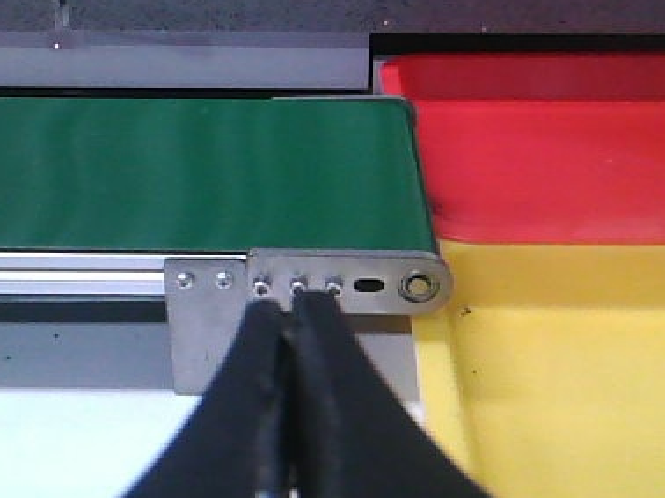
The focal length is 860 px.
the yellow tray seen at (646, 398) lateral position vs fingertips: 145 mm to the right.
gripper advance needed to reach the yellow tray: 200 mm.
